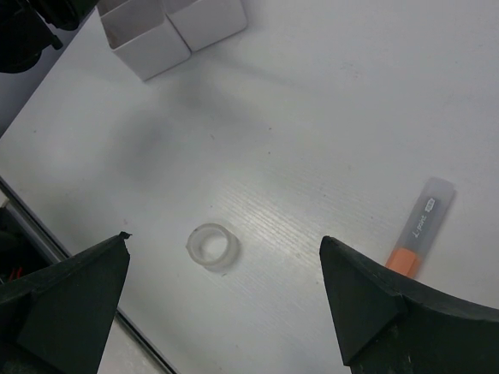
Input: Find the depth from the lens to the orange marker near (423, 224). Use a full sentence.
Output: As far as I can tell, the orange marker near (423, 224) is 29 centimetres from the camera.
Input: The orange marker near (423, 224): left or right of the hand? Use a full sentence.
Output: To grasp the orange marker near (423, 224), the jaws have to slide right.
